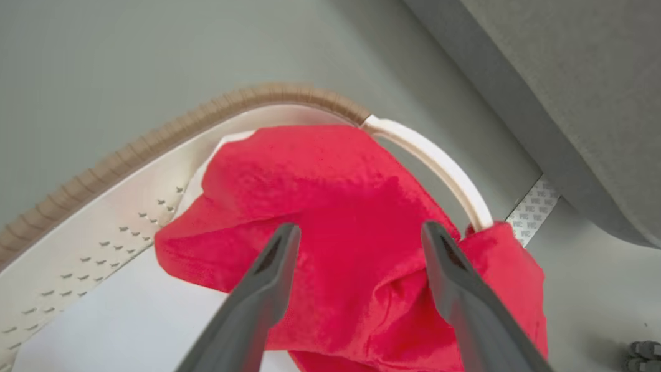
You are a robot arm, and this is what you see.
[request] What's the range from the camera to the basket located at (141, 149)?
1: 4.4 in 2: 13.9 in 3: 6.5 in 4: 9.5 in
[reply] 3: 6.5 in
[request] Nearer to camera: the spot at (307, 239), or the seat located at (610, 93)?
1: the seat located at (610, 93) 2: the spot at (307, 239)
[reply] 2: the spot at (307, 239)
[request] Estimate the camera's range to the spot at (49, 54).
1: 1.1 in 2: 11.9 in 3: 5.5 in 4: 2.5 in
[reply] 2: 11.9 in
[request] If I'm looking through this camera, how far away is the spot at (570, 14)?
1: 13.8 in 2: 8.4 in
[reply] 2: 8.4 in
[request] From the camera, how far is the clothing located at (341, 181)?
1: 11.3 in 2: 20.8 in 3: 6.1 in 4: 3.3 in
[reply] 3: 6.1 in
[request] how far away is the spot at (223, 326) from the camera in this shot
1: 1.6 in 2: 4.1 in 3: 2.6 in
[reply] 3: 2.6 in
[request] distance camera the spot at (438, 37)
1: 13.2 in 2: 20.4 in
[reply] 1: 13.2 in
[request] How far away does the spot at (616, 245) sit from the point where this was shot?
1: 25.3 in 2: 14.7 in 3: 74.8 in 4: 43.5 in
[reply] 2: 14.7 in
